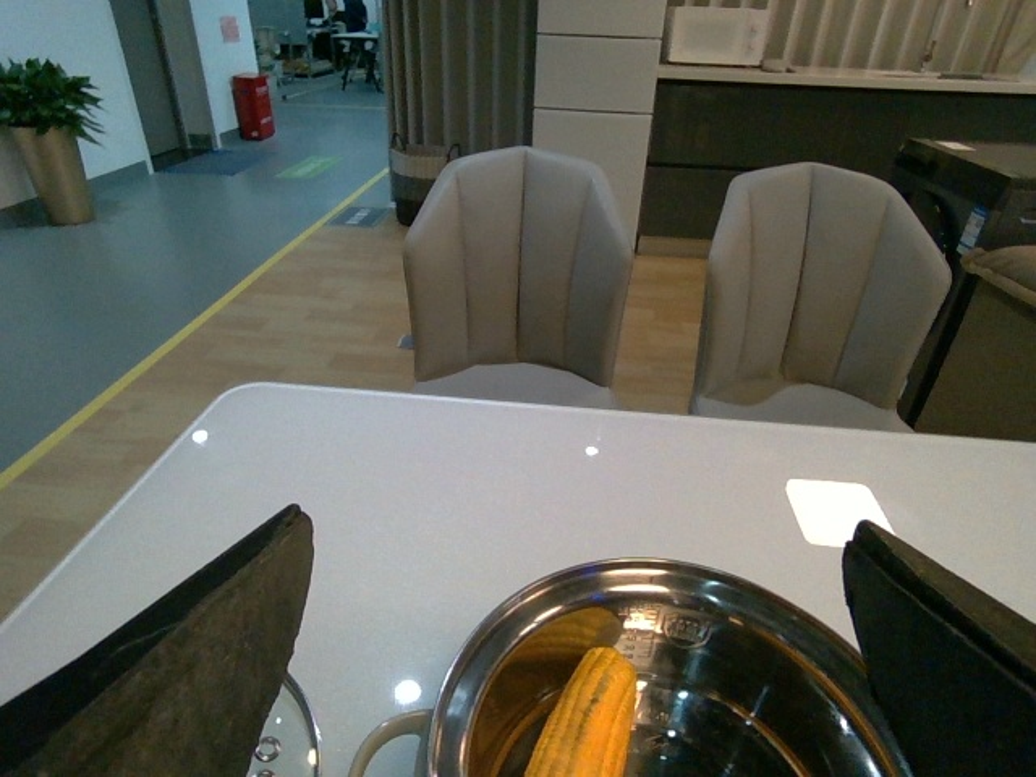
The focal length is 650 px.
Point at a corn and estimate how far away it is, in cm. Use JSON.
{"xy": [585, 740], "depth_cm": 32.4}
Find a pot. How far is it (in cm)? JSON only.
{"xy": [750, 688], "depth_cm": 38.4}
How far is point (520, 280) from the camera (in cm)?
140.9
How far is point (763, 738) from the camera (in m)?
0.382
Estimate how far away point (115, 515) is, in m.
0.625
